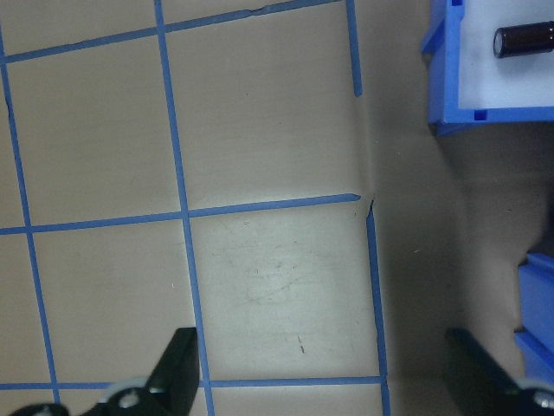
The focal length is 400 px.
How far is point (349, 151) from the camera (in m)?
0.498
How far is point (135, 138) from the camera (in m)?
0.544
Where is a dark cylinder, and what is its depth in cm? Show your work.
Pixel: (516, 41)
Opposite edges: (522, 25), (525, 54)
Apparent size = sqrt((525 - 522)^2 + (54 - 25)^2) = 29 px
Physical size ≈ 2.9 cm
Depth = focal length * physical size / apparent size = 400 * 2.9 / 29 = 40.0 cm
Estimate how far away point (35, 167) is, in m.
0.574
